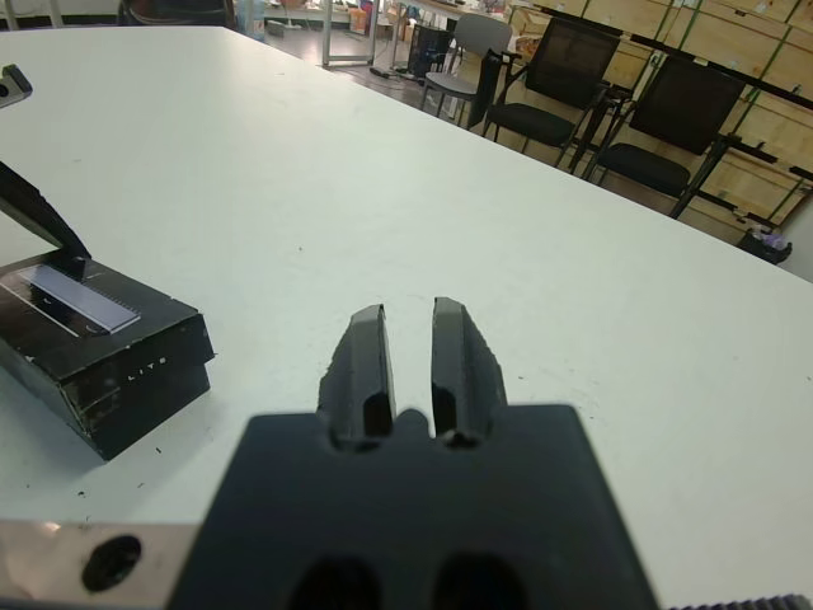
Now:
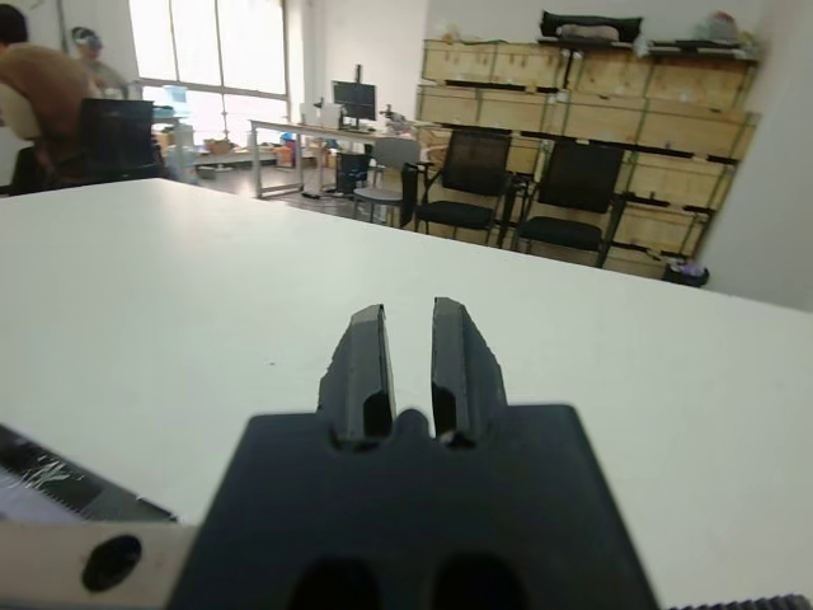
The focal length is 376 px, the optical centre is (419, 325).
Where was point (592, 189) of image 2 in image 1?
[694, 124]
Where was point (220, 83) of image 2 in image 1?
out of view
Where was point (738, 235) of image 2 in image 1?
out of view
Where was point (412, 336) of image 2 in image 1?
[446, 247]
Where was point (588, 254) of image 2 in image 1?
[666, 199]
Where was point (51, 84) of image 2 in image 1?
out of view
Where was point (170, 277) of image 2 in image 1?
[224, 141]
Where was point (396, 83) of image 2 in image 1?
out of view
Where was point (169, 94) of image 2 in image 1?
out of view
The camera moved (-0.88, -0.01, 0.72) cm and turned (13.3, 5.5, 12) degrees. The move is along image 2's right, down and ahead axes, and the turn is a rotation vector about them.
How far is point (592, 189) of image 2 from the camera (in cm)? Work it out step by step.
Same point in image 1: (694, 124)
Lens distortion: small
Corrected for the turn = (694, 124) rotated by (-13.3, -5.5, -12) degrees = (588, 192)
Shift in x = 588 - 592 = -4 px, too small to triangulate
Depth: about 229.8 cm
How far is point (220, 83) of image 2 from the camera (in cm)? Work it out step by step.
Same point in image 1: out of view, so can't triangulate
Depth: about 404.6 cm
